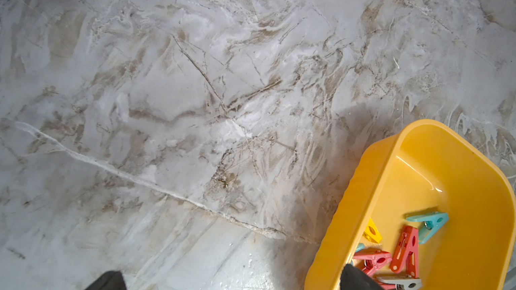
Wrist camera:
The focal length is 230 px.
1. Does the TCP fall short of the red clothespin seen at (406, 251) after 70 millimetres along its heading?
yes
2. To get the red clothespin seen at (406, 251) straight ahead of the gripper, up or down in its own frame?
down
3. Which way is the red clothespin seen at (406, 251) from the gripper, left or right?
right
